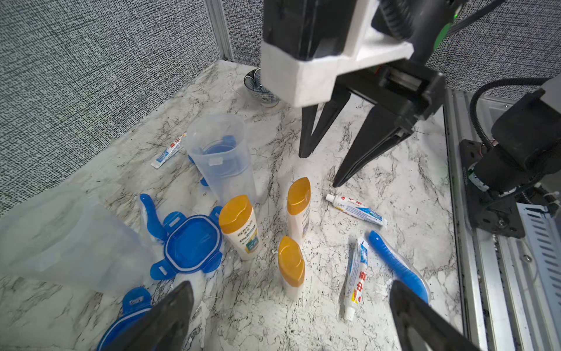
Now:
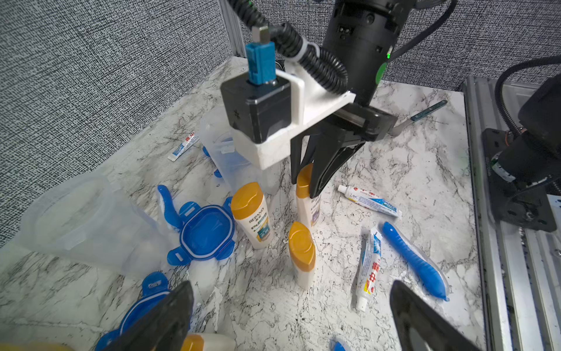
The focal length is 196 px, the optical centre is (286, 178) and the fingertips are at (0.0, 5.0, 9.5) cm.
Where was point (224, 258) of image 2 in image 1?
[211, 271]
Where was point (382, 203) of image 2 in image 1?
[369, 212]
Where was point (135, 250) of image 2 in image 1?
[114, 265]
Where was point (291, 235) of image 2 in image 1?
[281, 250]
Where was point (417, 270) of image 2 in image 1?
[401, 278]
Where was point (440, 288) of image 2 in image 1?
[423, 295]
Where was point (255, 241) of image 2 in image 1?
[243, 252]
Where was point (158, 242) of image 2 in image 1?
[140, 256]
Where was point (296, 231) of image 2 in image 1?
[286, 246]
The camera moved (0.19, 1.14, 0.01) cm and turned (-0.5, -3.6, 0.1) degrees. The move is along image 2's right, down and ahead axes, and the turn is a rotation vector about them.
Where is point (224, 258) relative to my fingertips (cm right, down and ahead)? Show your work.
Same point in image 1: (211, 271)
Lens distortion: small
Without the rotation = (211, 271) rotated by (0.5, 3.6, -0.1) degrees = (225, 267)
Shift in y = 267 − 258 = 9 px, too small to triangulate
Depth ≈ 28.1 cm
Right of the camera ≈ -9.0 cm
Down from the camera ≈ 10.8 cm
Offset = (right, down, depth) − fingertips = (-9.0, 10.8, 28.1) − (0.0, 5.0, 9.5) = (-9.0, 5.8, 18.6) cm
Between the fingers? no
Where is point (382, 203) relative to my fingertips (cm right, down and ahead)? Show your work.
Same point in image 1: (369, 212)
Lens distortion: small
Without the rotation = (369, 212) rotated by (0.5, 3.6, -0.1) degrees = (384, 211)
Shift in y = 211 − 203 = 8 px, too small to triangulate
Depth ≈ 30.6 cm
Right of the camera ≈ 15.0 cm
Down from the camera ≈ 3.6 cm
Offset = (right, down, depth) − fingertips = (15.0, 3.6, 30.6) − (0.0, 5.0, 9.5) = (15.0, -1.4, 21.1) cm
Between the fingers? no
